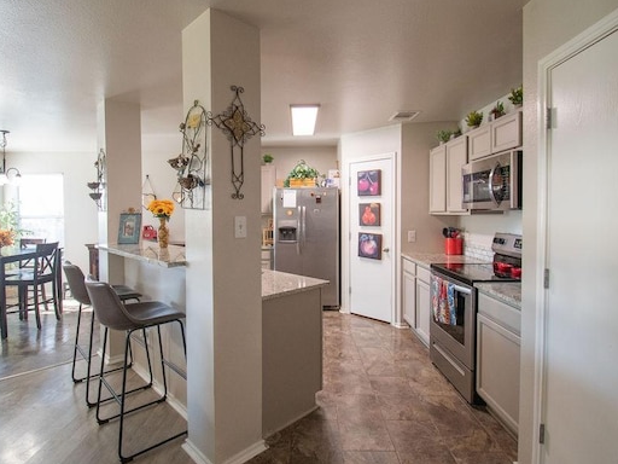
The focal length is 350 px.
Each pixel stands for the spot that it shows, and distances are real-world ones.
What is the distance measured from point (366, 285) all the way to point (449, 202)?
1.52 metres

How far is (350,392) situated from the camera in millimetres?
2760

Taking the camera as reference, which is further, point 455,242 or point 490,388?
point 455,242

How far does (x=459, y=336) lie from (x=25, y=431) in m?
3.03

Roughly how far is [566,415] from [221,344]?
1.59 metres

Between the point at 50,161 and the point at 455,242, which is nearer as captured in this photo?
the point at 455,242

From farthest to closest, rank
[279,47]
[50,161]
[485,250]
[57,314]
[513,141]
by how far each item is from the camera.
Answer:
1. [50,161]
2. [57,314]
3. [485,250]
4. [513,141]
5. [279,47]

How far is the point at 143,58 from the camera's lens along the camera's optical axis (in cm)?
227

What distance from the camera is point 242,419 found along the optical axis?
6.40 feet

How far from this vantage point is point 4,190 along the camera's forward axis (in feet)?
18.4

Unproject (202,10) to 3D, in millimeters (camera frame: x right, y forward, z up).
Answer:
(-549, 1740, 1129)

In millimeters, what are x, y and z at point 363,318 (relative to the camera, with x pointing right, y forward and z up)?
(690, 4658, -1112)

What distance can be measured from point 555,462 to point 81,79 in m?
3.70

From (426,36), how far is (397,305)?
2978 millimetres

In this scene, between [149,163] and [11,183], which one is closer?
[11,183]

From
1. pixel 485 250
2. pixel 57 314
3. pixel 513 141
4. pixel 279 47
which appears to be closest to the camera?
pixel 279 47

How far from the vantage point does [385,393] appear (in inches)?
108

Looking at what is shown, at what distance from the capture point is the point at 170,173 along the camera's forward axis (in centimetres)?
565

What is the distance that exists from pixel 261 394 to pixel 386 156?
316 cm

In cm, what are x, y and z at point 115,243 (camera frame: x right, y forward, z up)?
(-182, 318, -11)

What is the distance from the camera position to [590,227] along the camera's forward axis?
1.48 m

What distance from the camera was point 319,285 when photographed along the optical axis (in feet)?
7.97

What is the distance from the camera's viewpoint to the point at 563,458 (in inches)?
64.8
